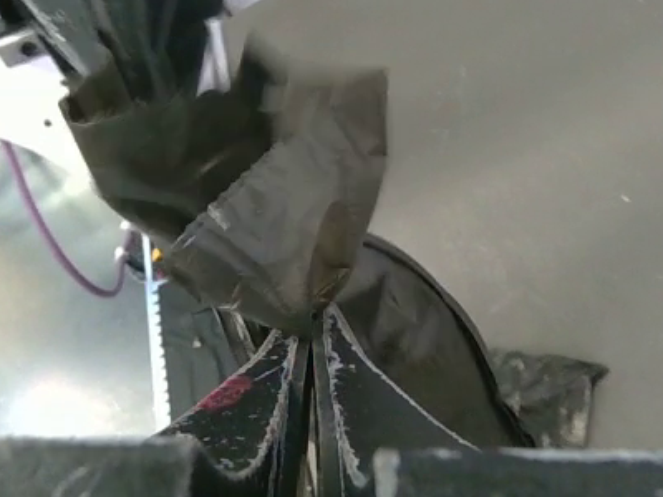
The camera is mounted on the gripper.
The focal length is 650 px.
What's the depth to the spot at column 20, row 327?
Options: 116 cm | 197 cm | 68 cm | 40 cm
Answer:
68 cm
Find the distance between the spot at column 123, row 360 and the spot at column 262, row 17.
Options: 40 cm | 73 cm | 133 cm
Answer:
40 cm
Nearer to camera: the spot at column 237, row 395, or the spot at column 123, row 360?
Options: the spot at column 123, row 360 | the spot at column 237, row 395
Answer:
the spot at column 237, row 395
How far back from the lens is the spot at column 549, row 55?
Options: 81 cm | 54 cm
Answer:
54 cm
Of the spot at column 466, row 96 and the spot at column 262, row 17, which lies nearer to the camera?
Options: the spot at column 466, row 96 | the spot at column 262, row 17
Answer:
the spot at column 466, row 96
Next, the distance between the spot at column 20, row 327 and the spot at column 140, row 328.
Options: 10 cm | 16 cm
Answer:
16 cm
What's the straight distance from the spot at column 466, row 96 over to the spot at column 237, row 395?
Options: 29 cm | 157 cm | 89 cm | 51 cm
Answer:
51 cm
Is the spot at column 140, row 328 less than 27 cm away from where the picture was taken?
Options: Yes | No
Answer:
No
